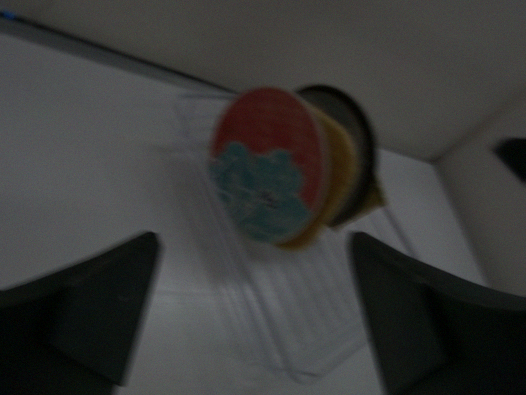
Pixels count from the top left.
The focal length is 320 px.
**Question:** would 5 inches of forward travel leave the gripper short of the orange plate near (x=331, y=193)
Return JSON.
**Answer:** {"estimate": true}

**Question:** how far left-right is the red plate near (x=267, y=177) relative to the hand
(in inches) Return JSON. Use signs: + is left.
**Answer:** {"left_in": -0.4}

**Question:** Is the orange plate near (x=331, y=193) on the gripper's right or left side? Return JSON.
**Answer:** {"estimate": "right"}

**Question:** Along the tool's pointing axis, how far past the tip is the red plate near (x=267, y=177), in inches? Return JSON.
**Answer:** {"estimate_in": 8.7}

